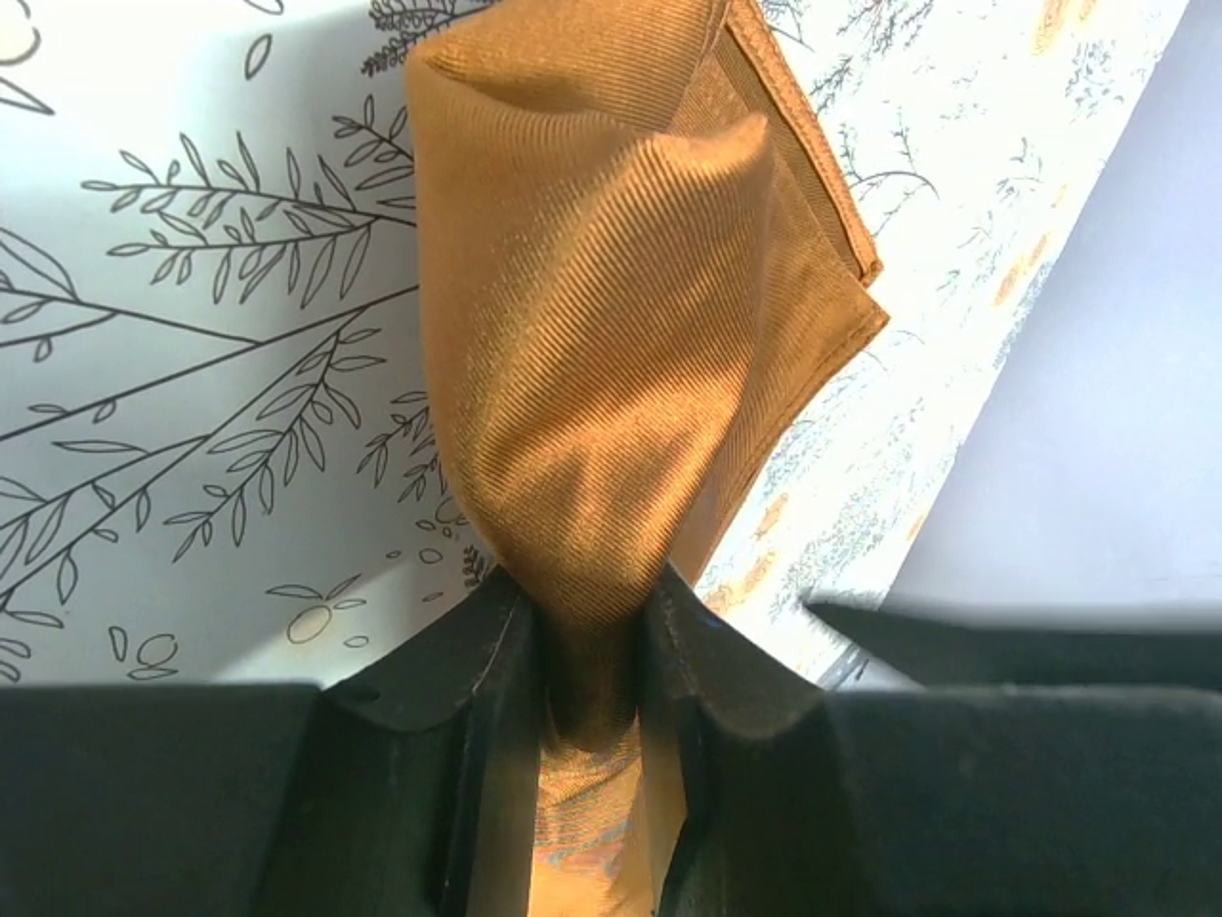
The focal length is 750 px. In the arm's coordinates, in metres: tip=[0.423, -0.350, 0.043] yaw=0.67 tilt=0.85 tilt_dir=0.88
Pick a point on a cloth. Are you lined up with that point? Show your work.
Cloth: at (652, 262)
Where the gripper would land if it went straight down: (507, 500)
Offset right in the picture ≈ -0.002 m
Offset up in the picture ≈ 0.068 m
Picture right, in the arm's axes = (cos(yaw), sin(yaw)) = (cos(0.67), sin(0.67)) = (0.784, 0.621)
Picture up, in the arm's axes = (-sin(yaw), cos(yaw)) = (-0.621, 0.784)
Move = offset right · picture right + offset up · picture up = -0.002 · (0.784, 0.621) + 0.068 · (-0.621, 0.784) = (-0.044, 0.052) m
Goal = tip + move = (0.423, -0.350) + (-0.044, 0.052) = (0.379, -0.298) m
Distance to move = √((-0.044)² + 0.052²) = 0.068 m
Lined up (within 0.02 m)? 0.068 ≥ 0.02, so no
